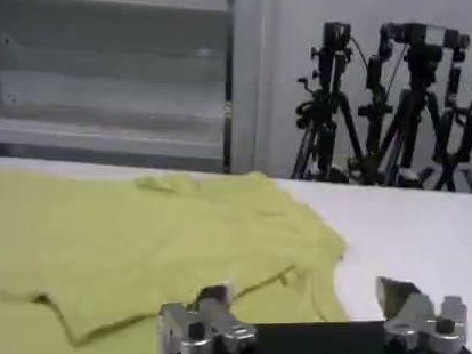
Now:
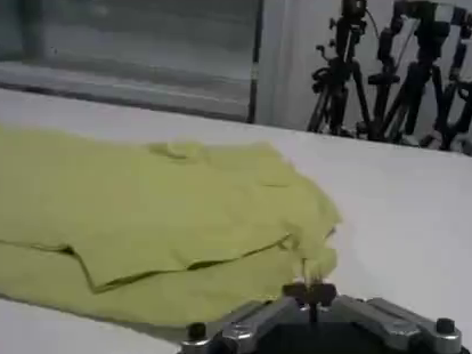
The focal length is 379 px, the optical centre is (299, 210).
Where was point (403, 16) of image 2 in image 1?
[391, 41]
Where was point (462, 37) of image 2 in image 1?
[455, 60]
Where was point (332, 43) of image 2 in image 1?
[315, 75]
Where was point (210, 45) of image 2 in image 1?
[182, 84]
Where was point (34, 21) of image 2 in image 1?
out of view
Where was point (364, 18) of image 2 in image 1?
[348, 45]
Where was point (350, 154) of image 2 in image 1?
[347, 209]
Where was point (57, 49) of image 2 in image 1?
[15, 98]
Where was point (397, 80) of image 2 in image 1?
[389, 110]
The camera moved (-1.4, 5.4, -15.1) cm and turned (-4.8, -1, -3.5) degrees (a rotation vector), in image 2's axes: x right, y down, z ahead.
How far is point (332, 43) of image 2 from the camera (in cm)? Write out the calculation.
Same point in image 1: (315, 75)
Lens distortion: small
Corrected for the turn = (315, 75) rotated by (4.8, 1, 3.5) degrees = (332, 39)
Disparity in y = 39 − 43 = -4 px, too small to triangulate
Estimated depth ≈ 119.8 cm
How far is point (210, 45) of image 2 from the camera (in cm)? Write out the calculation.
Same point in image 1: (182, 84)
Lens distortion: small
Corrected for the turn = (182, 84) rotated by (4.8, 1, 3.5) degrees = (195, 41)
Disparity in x = 195 − 210 = -15 px
Pixels from centre = 195 − 299 = -104 px
Depth = (focal length × move right − pixels from centre × move ahead) / disparity = (379 × (-1.4) − (-104) × (-15.1)) / (-15) = (-530.6 − 1570.4) / (-15) = -2101 / (-15) = 140.1 cm
